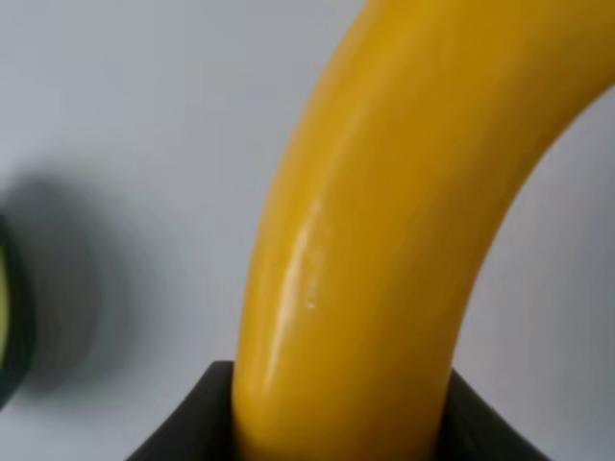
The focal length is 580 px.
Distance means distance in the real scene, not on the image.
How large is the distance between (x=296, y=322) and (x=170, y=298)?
150mm

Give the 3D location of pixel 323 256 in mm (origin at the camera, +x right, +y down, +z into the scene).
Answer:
(2, 3, 76)

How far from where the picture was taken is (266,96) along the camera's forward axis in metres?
0.227

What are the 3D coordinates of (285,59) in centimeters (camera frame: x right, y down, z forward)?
(-0.9, -6.7, 22.6)

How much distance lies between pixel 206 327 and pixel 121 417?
0.047 m

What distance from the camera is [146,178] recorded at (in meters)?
0.215

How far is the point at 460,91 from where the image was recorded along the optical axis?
0.071 meters

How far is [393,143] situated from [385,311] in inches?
0.86

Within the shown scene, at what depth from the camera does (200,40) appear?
221 mm

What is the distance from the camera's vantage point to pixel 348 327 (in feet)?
0.253

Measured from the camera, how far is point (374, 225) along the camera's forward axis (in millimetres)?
74

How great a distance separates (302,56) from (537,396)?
16.4cm

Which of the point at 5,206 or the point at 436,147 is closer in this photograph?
the point at 436,147

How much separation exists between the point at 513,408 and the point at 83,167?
191 mm

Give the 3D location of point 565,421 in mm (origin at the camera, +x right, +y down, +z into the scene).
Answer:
(103, 76, 238)

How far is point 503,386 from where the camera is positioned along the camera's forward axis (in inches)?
9.37

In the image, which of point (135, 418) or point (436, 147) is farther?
point (135, 418)

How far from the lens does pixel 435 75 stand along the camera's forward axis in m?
0.071

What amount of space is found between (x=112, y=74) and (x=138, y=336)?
9.6 cm

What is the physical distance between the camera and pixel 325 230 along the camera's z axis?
76mm

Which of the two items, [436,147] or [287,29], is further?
[287,29]
